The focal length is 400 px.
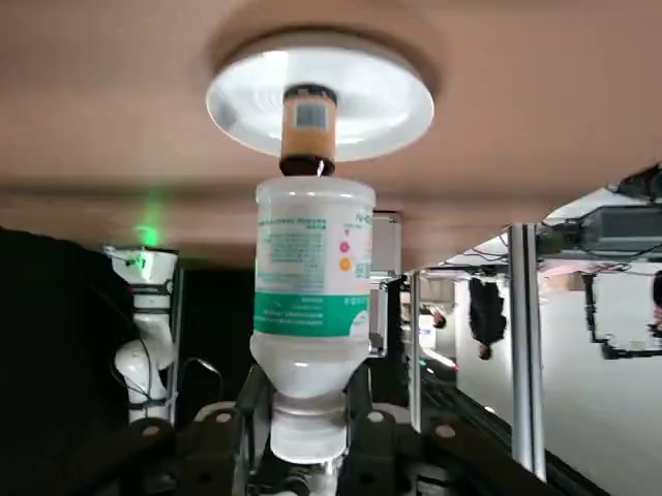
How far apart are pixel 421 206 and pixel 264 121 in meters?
0.389

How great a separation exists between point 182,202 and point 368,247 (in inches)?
24.31

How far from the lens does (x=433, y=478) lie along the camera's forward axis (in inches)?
3.81

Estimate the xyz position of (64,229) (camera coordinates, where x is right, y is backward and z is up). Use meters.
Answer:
(-0.653, -0.968, 0.058)

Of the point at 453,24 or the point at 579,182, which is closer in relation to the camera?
the point at 453,24

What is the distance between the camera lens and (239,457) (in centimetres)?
9.9

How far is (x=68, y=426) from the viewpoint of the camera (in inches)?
44.61

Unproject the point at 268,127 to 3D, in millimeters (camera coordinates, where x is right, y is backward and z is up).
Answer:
(-61, -382, 121)

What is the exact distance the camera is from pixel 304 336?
0.129 metres

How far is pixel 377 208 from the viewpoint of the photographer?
70.7 centimetres

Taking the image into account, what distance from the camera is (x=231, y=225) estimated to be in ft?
2.903

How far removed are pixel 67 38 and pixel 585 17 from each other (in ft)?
1.096

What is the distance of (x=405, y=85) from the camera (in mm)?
302

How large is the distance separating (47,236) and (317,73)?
1.094 m

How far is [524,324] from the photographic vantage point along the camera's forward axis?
2.452 feet

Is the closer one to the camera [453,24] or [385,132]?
[453,24]

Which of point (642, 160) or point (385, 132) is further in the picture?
point (642, 160)
